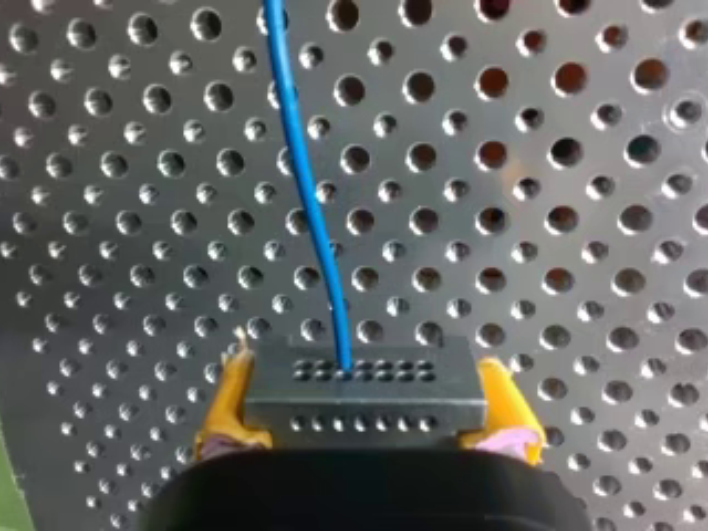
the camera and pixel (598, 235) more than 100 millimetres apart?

Yes

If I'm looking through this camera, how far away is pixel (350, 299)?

222 millimetres

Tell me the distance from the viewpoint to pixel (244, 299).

231 millimetres

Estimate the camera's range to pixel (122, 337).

249 millimetres

